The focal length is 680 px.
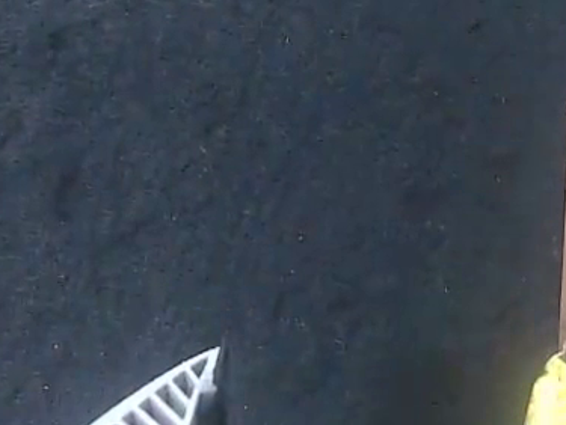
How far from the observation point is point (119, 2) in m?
0.29

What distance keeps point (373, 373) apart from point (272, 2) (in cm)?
15.6

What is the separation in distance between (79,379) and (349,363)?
0.09 m

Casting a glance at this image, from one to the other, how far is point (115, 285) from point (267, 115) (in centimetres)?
8.4

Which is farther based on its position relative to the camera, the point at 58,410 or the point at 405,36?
the point at 405,36

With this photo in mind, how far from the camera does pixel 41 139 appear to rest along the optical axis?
25.8cm

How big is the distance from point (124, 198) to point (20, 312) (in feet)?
0.17

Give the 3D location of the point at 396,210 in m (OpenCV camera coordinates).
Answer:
(0.040, -0.001, 0.239)

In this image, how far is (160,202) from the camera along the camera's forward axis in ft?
0.80

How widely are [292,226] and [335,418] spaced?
0.07 meters

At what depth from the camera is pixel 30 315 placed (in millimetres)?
226

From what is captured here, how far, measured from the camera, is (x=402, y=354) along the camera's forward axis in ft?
0.71

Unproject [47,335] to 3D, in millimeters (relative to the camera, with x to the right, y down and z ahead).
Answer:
(-76, 40, 223)

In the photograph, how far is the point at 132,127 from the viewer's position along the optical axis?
0.26 metres

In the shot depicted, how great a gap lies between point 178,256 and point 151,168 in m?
0.04

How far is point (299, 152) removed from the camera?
251mm

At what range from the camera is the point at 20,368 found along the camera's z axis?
21.8cm

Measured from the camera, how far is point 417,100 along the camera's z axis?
0.853 ft

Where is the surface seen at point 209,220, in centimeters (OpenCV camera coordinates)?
(-2.6, 0.3, 24.0)
